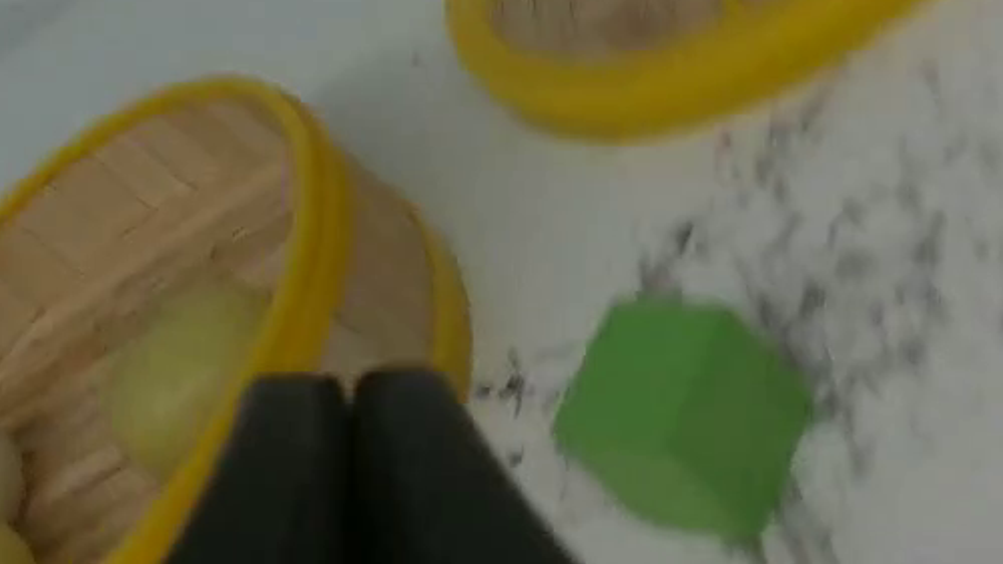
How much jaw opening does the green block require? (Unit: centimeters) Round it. 5
